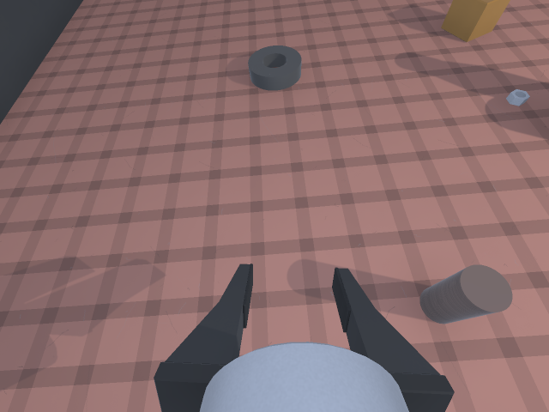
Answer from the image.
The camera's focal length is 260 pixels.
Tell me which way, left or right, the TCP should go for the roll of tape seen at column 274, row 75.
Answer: Left.
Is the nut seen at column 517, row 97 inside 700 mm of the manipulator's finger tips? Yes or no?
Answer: Yes.
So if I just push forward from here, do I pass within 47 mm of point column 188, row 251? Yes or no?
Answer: No.
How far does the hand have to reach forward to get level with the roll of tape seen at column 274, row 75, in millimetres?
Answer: Around 247 mm.
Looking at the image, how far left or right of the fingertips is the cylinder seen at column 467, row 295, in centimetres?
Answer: Right 9.9 cm.
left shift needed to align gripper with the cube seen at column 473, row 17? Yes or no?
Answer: No.
